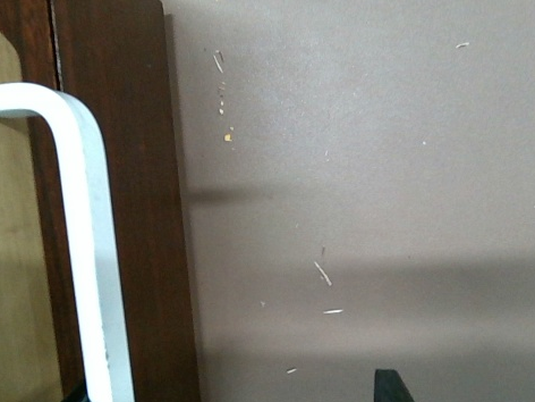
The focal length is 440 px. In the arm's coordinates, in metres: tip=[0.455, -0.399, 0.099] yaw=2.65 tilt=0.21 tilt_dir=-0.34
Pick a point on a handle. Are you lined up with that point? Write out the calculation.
Handle: at (90, 278)
Spot straight below the gripper: (292, 294)
Gap right in the picture ≈ -0.032 m
Gap up in the picture ≈ 0.050 m
Picture right, in the arm's axes = (cos(yaw), sin(yaw)) = (cos(2.65), sin(2.65)) = (-0.882, 0.472)
Picture up, in the arm's axes = (-sin(yaw), cos(yaw)) = (-0.472, -0.882)
Move = gap right × picture right + gap up × picture up = -0.032 × (-0.882, 0.472) + 0.050 × (-0.472, -0.882) = (0.005, -0.059) m
Target = tip + move = (0.455, -0.399) + (0.005, -0.059) = (0.460, -0.458) m
Length of the move = √(0.005² + (-0.059)²) = 0.059 m
Lined up (within 0.02 m)? 0.059 ≥ 0.02, so no
